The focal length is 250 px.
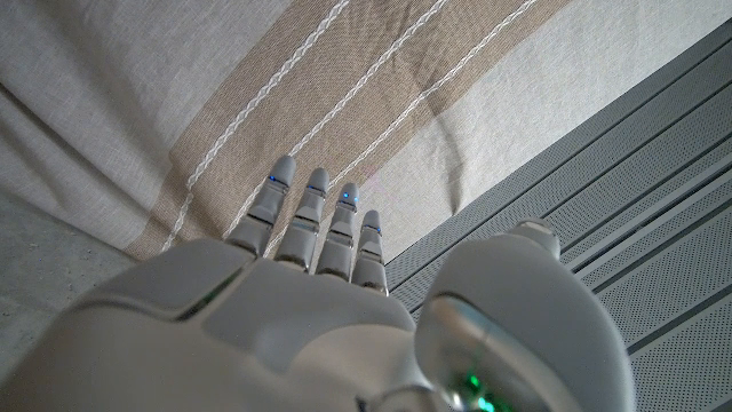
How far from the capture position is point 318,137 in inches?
20.93

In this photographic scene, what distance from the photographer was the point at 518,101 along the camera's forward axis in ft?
1.945

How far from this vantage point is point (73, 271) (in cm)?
45.8

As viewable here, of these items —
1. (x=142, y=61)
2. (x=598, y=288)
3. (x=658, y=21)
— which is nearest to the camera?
(x=142, y=61)

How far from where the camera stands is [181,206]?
1.751 feet

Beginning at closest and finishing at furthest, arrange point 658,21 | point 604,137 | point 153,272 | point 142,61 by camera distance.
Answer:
point 153,272 → point 142,61 → point 658,21 → point 604,137

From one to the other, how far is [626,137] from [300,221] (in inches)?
69.82

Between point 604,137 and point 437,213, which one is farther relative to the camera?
point 604,137

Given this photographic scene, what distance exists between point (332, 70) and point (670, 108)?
1.713 m

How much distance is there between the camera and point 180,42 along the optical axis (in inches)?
15.81

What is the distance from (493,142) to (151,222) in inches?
31.03

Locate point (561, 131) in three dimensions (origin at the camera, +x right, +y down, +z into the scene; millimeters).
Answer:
(497, -203, 665)

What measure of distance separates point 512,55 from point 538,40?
59mm

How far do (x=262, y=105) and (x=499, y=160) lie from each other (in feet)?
1.878

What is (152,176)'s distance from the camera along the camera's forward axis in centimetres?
49.9

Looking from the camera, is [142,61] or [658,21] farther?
[658,21]

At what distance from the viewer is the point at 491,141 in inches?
24.68

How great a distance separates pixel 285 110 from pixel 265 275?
48.2cm

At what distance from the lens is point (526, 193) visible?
55.22 inches

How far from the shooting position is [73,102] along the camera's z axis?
16.46 inches

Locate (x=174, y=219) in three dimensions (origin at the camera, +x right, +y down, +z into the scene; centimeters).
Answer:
(-41.9, 0.8, 54.2)

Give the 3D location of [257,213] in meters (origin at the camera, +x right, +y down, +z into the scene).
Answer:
(-0.055, -0.001, 0.123)

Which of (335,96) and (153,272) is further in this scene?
(335,96)
